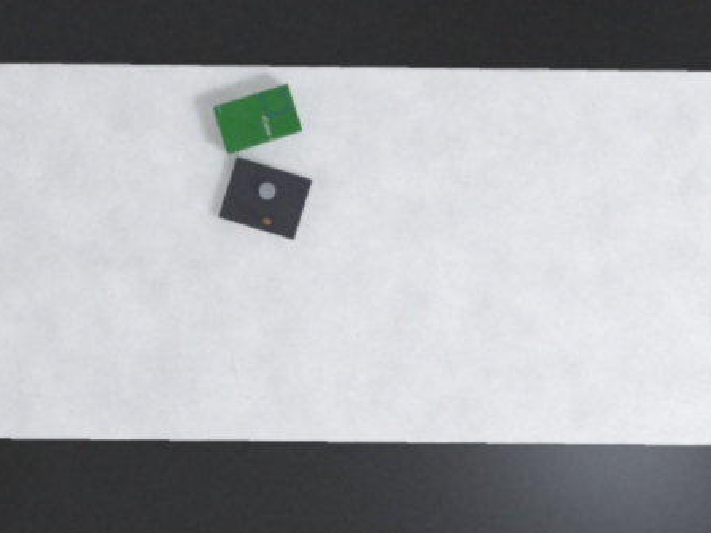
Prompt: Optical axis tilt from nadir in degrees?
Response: 3

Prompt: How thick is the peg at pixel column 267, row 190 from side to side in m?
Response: 0.02

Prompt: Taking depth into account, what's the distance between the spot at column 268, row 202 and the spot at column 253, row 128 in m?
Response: 0.10

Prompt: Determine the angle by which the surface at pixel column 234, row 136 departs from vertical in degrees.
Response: 90

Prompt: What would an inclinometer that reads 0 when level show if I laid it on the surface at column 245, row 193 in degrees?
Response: 0

